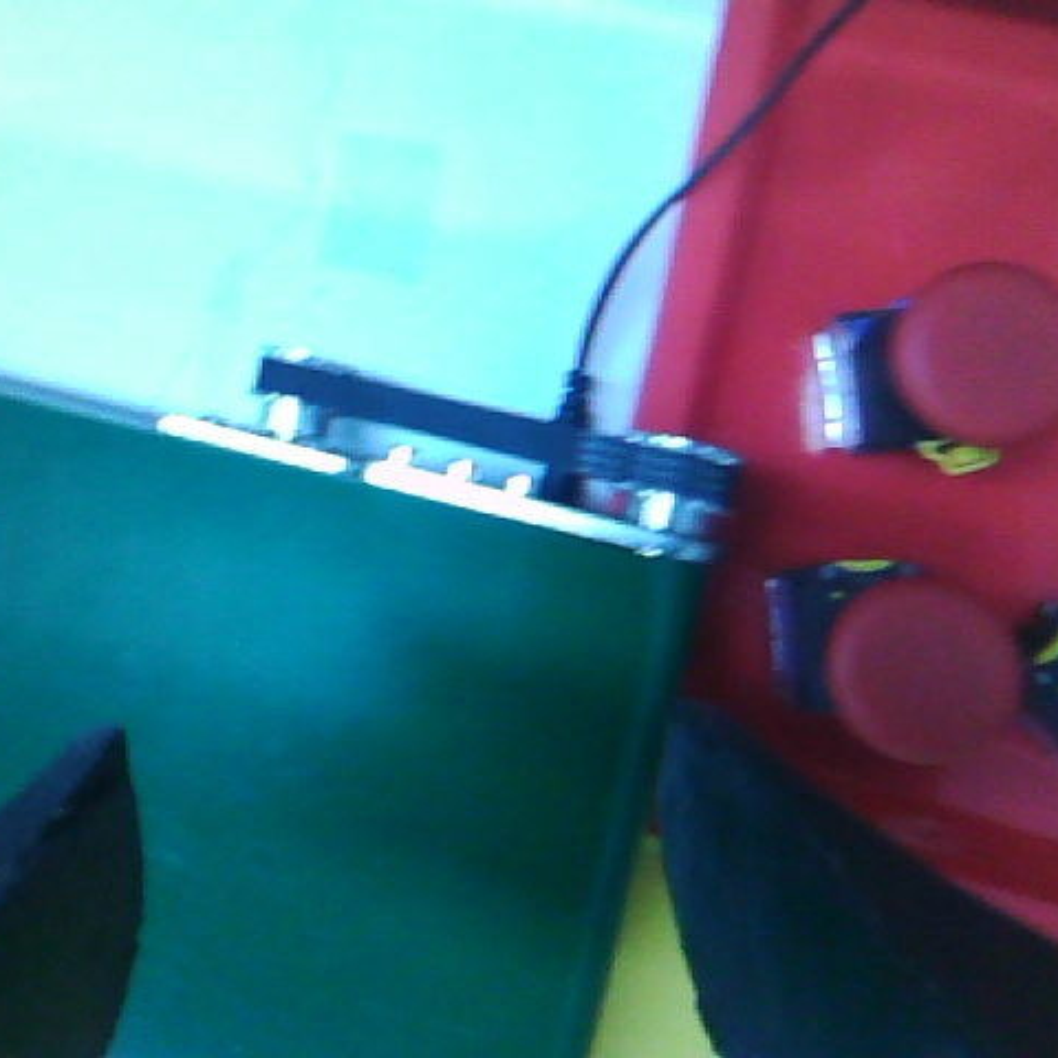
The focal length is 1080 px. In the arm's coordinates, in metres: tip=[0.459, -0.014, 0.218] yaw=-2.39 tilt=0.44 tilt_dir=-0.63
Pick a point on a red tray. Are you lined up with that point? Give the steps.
Red tray: at (935, 144)
Where the gripper would land: (462, 683)
Error right in the image ≈ 0.129 m
Error up in the image ≈ 0.137 m
Image right, in the arm's axes = (cos(yaw), sin(yaw)) = (cos(-2.39), sin(-2.39)) = (-0.731, -0.683)
Image up, in the arm's axes = (-sin(yaw), cos(yaw)) = (0.683, -0.731)
Move = error right × image right + error up × image up = 0.129 × (-0.731, -0.683) + 0.137 × (0.683, -0.731) = (-0.001, -0.188) m
Target = tip + move = (0.459, -0.014) + (-0.001, -0.188) = (0.458, -0.202) m
Length of the move = √((-0.001)² + (-0.188)²) = 0.188 m
Lined up (within 0.02 m)? 0.188 ≥ 0.02, so no
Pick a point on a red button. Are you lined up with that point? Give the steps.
Red button: at (920, 660)
Where the gripper would land: (462, 683)
Error right in the image ≈ 0.095 m
Error up in the image ≈ 0.004 m
Image right, in the arm's axes = (cos(yaw), sin(yaw)) = (cos(-2.39), sin(-2.39)) = (-0.731, -0.683)
Image up, in the arm's axes = (-sin(yaw), cos(yaw)) = (0.683, -0.731)
Move = error right × image right + error up × image up = 0.095 × (-0.731, -0.683) + 0.004 × (0.683, -0.731) = (-0.067, -0.068) m
Target = tip + move = (0.459, -0.014) + (-0.067, -0.068) = (0.392, -0.082) m
Length of the move = √((-0.067)² + (-0.068)²) = 0.095 m
Lined up (within 0.02 m)? 0.095 ≥ 0.02, so no
